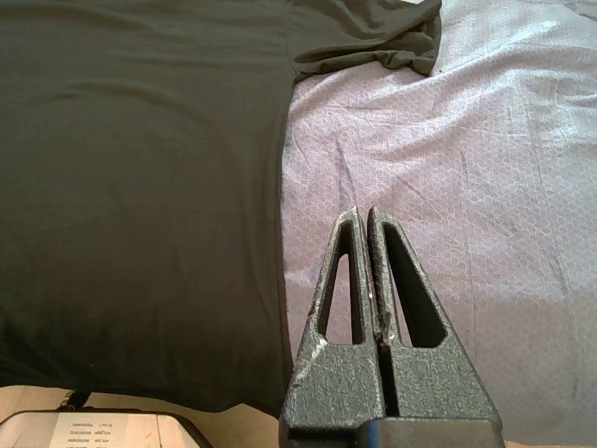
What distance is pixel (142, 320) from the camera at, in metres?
about 0.360 m

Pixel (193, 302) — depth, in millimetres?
about 357 mm

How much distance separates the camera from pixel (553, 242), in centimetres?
about 35.6 cm

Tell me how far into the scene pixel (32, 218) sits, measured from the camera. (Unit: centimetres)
about 37.8 cm

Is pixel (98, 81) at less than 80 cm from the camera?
yes

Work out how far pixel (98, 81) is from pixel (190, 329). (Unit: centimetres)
about 27.9 cm

